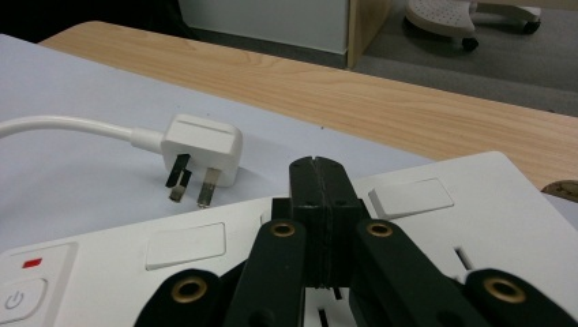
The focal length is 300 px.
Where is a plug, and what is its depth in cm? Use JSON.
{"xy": [201, 143], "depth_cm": 13.3}
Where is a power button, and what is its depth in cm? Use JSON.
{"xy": [21, 296], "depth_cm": 10.3}
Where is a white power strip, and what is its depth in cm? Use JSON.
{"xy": [83, 279], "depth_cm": 10.6}
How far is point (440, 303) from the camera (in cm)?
4.9
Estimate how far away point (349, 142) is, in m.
0.17
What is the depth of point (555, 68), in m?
1.21
